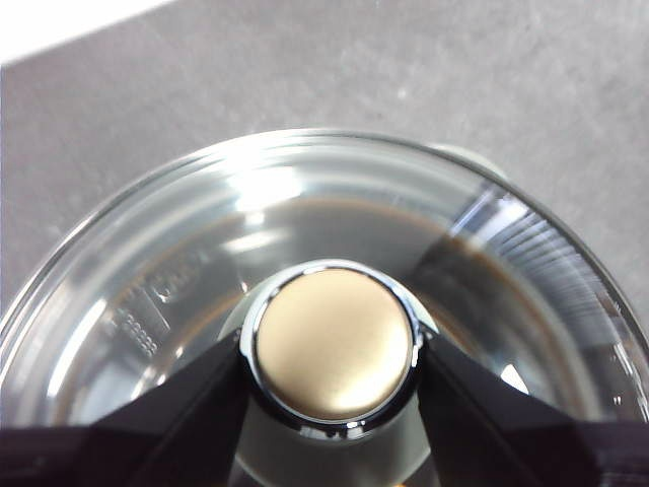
depth of the spot at pixel [584, 136]
Reply in plain English. Seen from the camera, the spot at pixel [584, 136] lies at a depth of 431mm.
Give me the depth of the spot at pixel [582, 406]. Reply in plain English. As far as I can tell, the spot at pixel [582, 406] is 170mm from the camera.
Depth-wise, the spot at pixel [85, 254] or the spot at pixel [81, 139]: which comes first? Reply in plain English. Of the spot at pixel [85, 254] and the spot at pixel [81, 139], the shallower in depth is the spot at pixel [85, 254].
Please report the distance between the lens and the spot at pixel [483, 451]. Reply in plain English. The distance between the lens and the spot at pixel [483, 451] is 82mm.
whether the spot at pixel [539, 311] is farther from the viewer than the spot at pixel [126, 65] No
